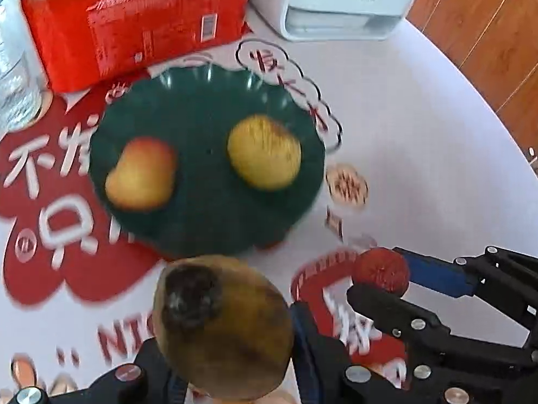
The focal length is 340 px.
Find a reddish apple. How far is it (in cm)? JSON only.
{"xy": [142, 174], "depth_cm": 26.4}
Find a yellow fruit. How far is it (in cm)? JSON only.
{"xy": [264, 152], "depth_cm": 28.8}
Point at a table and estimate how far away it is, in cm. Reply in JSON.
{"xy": [430, 119], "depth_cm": 42.2}
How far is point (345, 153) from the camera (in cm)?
37.3
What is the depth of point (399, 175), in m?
0.370
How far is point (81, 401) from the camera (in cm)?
6.6
